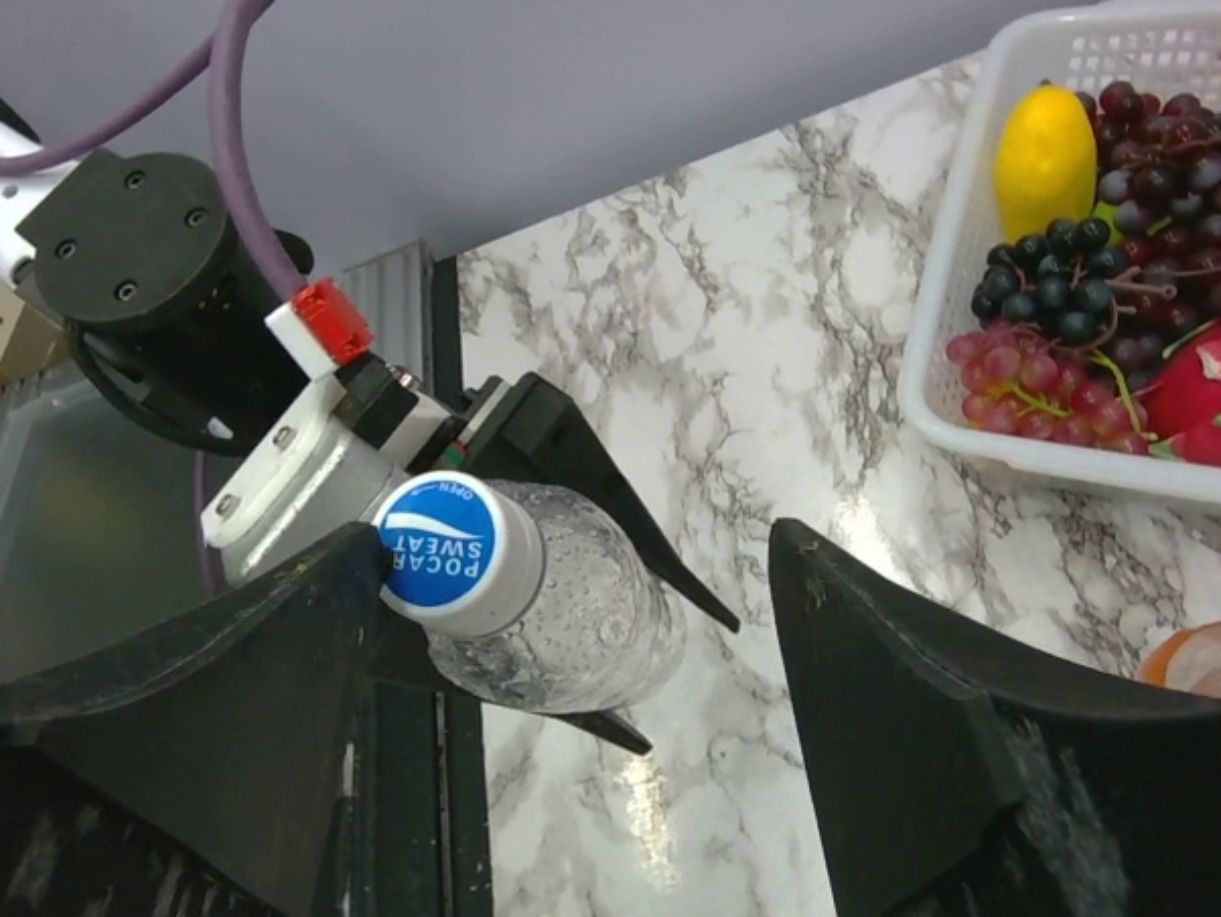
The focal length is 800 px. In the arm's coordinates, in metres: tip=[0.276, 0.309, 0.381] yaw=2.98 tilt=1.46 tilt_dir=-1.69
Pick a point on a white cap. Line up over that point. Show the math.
White cap: at (465, 546)
Going straight down, the gripper lands at: (799, 814)
Offset right in the image ≈ -0.018 m
Offset up in the image ≈ -0.002 m
Image right, in the arm's axes = (cos(yaw), sin(yaw)) = (cos(2.98), sin(2.98)) = (-0.987, 0.161)
Image up, in the arm's axes = (-sin(yaw), cos(yaw)) = (-0.161, -0.987)
Move = offset right · image right + offset up · image up = -0.018 · (-0.987, 0.161) + (-0.002) · (-0.161, -0.987) = (0.018, -0.001) m
New position = tip + move = (0.276, 0.309) + (0.018, -0.001) = (0.294, 0.308) m
Length of the move = √(0.018² + (-0.001)²) = 0.018 m
Lined up already (within 0.02 m)? 0.018 < 0.02, so yes
